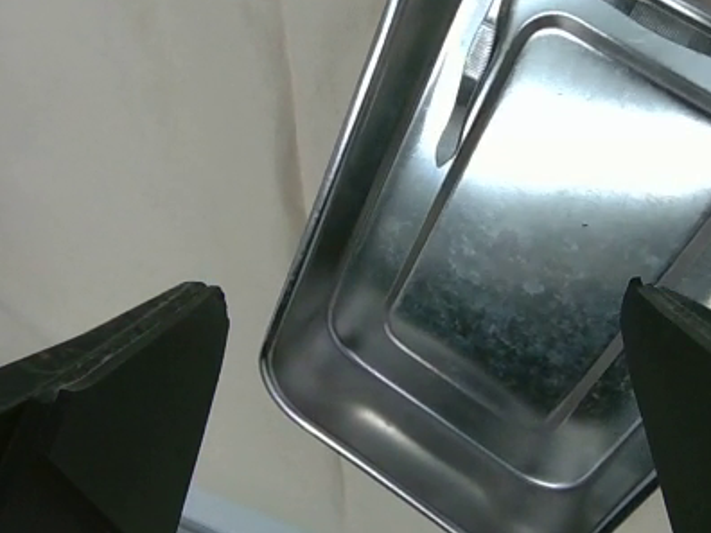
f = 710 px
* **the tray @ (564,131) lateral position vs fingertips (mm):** right: 54
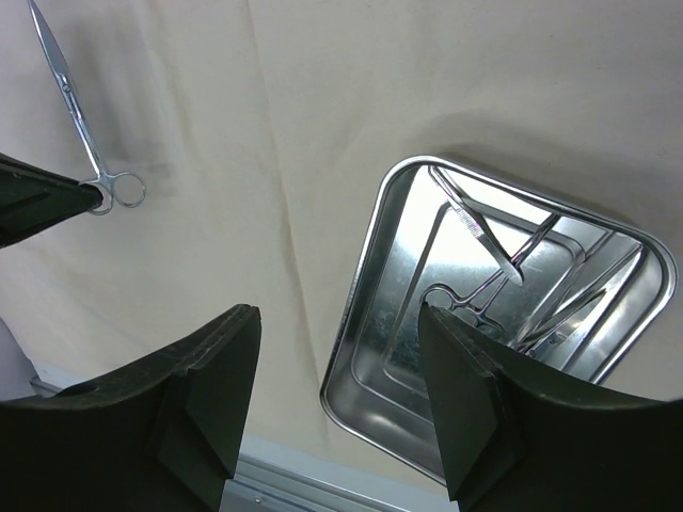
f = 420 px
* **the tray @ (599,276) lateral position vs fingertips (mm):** right: 161
